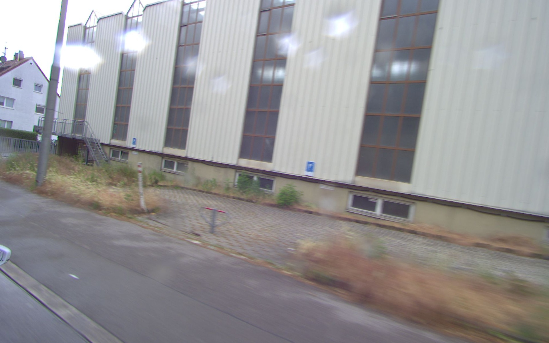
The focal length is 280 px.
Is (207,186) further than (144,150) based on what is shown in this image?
No

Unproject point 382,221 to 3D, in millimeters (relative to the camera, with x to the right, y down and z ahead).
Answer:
(3908, 1503, 10354)

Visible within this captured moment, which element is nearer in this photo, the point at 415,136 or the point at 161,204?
the point at 161,204

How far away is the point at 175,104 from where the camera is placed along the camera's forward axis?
1686cm

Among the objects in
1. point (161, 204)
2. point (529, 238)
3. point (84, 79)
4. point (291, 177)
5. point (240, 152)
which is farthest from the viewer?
point (84, 79)

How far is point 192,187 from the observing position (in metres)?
14.7

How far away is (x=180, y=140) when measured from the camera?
53.6 feet

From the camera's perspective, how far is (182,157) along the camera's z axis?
15961 mm

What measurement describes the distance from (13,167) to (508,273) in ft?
48.4

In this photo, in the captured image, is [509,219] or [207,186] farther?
[207,186]

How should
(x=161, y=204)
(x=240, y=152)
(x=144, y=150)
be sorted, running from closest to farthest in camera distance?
(x=161, y=204)
(x=240, y=152)
(x=144, y=150)

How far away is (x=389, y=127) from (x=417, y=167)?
67.6 inches

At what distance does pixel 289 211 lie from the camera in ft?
37.0

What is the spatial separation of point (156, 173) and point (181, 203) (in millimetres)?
8723

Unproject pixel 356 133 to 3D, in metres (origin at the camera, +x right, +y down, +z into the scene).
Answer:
(3.15, -1.73, 11.02)

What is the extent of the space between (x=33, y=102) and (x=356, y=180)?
46447 mm

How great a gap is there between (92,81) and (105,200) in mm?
19359

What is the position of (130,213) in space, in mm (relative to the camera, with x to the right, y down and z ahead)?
(-3460, 787, 6736)

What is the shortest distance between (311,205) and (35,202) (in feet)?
28.1

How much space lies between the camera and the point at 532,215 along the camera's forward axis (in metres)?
8.32

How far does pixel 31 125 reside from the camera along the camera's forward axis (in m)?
38.6

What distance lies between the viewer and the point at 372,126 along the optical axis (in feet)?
35.5

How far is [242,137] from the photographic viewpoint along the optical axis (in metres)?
14.0
